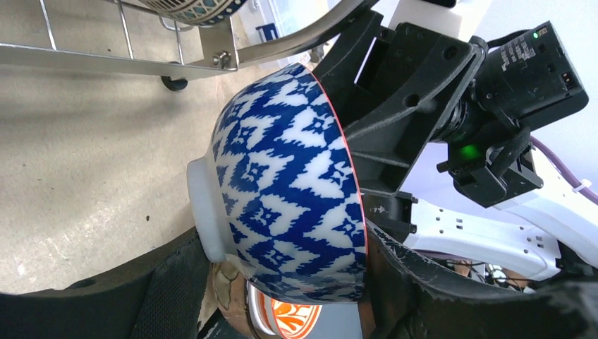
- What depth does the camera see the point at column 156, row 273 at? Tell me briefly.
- 8.8 centimeters from the camera.
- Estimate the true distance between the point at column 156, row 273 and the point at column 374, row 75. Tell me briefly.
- It comes to 19.7 centimeters.
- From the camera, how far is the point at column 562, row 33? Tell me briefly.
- Close to 51.0 centimeters.
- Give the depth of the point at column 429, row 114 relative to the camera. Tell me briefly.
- The depth is 18.1 centimeters.
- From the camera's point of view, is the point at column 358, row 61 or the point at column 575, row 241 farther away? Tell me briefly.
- Looks like the point at column 575, row 241.
